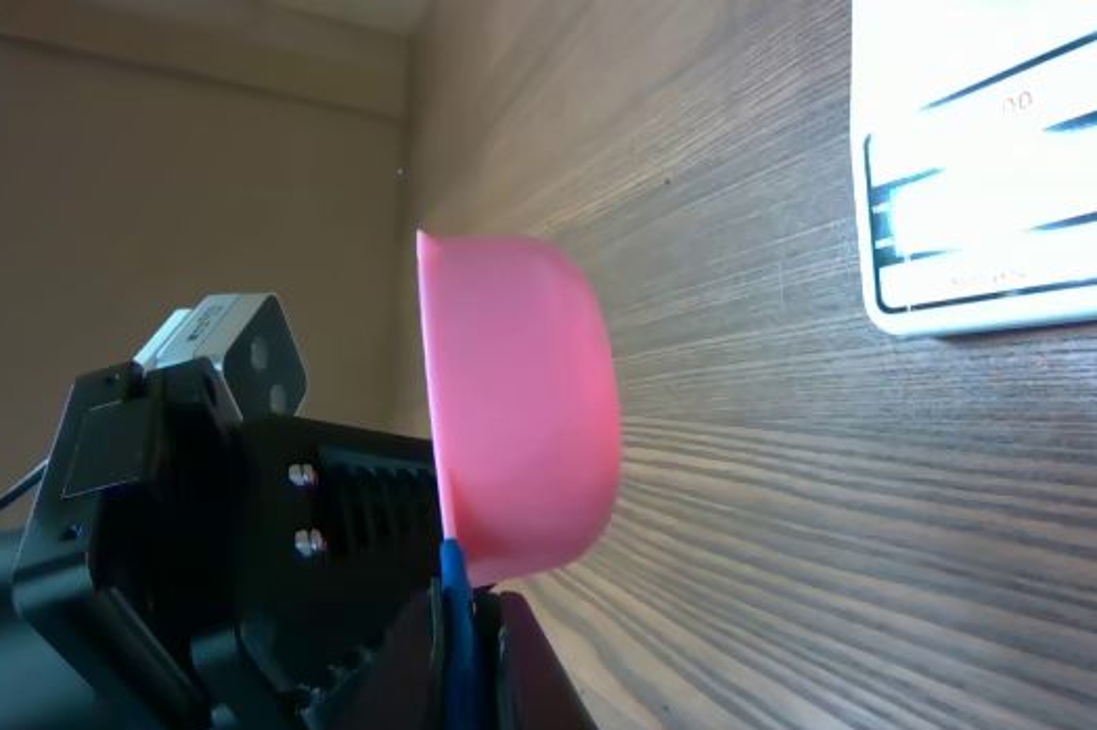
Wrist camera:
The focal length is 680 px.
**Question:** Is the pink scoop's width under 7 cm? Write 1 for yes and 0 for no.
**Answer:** 1

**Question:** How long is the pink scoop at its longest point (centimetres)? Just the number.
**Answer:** 6.1

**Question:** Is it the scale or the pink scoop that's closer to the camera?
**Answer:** pink scoop

